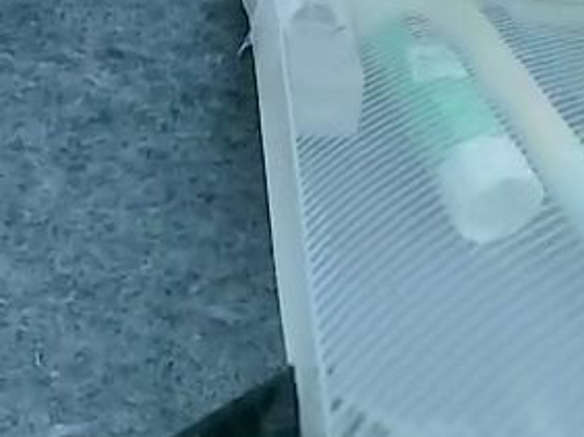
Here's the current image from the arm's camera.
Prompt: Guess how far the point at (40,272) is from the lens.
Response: I'd say 0.26 metres.

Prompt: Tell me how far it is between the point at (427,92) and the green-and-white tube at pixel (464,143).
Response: roughly 0.02 metres

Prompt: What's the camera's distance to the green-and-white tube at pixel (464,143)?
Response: I'd say 0.23 metres.

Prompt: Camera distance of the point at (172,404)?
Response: 0.25 metres, roughly.

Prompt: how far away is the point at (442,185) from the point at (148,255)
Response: Looks like 0.08 metres.

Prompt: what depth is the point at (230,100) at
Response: 0.26 metres.

